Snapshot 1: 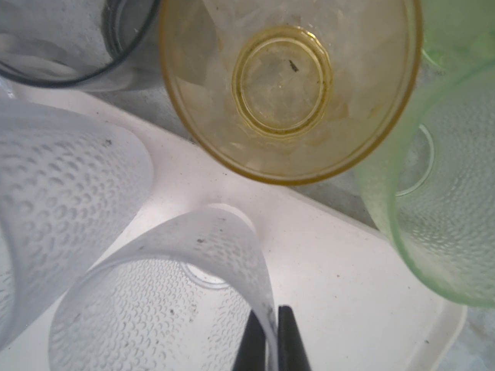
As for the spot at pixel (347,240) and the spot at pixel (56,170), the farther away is the spot at pixel (347,240).
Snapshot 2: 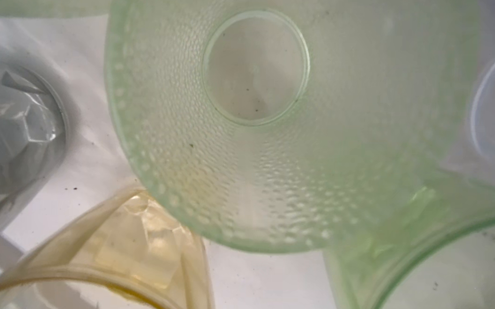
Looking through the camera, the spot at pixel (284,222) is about 0.08 m away.
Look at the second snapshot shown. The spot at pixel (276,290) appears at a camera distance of 0.17 m.
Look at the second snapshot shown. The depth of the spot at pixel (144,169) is 0.07 m.
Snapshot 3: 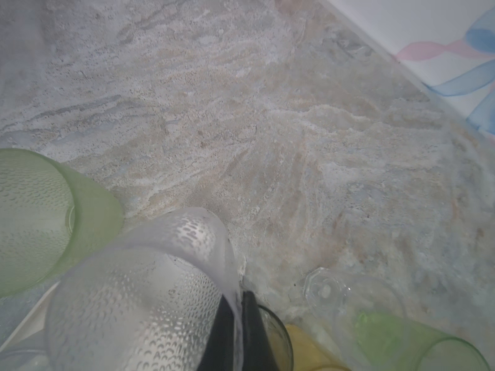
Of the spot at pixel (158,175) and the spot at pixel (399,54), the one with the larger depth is the spot at pixel (399,54).
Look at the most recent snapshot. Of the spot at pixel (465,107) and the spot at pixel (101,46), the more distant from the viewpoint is the spot at pixel (465,107).
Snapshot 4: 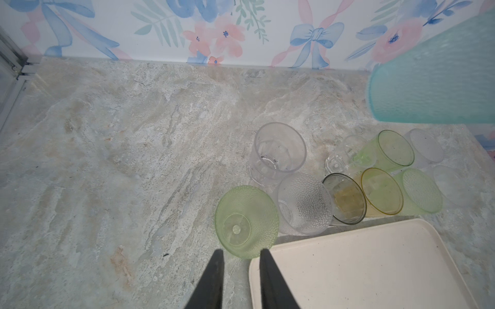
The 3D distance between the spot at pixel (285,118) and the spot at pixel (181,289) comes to 0.36 m.
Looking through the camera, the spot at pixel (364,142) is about 0.43 m away.
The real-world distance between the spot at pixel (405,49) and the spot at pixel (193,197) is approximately 0.75 m.
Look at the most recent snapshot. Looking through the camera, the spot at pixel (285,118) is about 0.42 m away.
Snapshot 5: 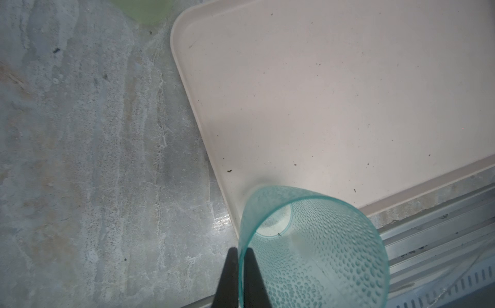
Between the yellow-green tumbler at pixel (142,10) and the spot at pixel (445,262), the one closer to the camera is the yellow-green tumbler at pixel (142,10).
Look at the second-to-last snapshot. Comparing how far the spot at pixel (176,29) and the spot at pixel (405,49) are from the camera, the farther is the spot at pixel (405,49).
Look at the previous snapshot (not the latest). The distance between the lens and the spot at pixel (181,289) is 0.25 m.
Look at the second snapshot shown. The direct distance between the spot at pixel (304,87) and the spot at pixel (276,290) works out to 0.10 m.
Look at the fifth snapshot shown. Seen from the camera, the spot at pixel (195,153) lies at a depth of 0.20 m.
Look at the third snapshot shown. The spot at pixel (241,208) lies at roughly 0.23 m from the camera.
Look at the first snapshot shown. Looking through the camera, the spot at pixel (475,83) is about 0.06 m away.
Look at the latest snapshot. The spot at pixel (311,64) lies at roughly 0.20 m from the camera.
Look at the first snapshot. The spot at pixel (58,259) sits 0.08 m from the camera.
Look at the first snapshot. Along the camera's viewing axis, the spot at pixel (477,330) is 0.17 m out.
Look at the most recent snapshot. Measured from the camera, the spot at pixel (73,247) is 0.21 m away.
